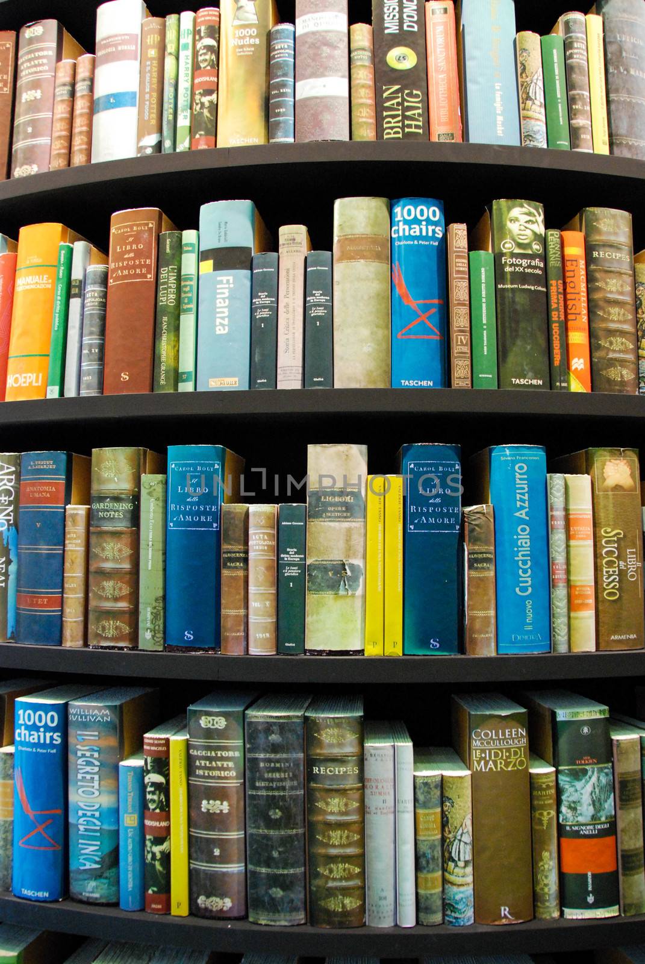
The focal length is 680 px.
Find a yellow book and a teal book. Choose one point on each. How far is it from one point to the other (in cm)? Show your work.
Yellow book: at (179, 822), depth ≈ 70.9 cm
Teal book: at (99, 783), depth ≈ 72.6 cm
Gap across the image ≈ 9.6 cm
Depth gap = 72.6 - 70.9 = 1.7 cm
Total distance = sqrt(gap across the image^2 + depth gap^2) = sqrt(9.6^2 + 1.7^2) = 9.7 cm
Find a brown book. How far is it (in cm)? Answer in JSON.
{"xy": [132, 300], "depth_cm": 76.5}
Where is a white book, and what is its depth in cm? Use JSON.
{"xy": [379, 824], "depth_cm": 69.4}
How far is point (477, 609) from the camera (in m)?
0.708
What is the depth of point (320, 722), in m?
0.696
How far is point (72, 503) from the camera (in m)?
0.776
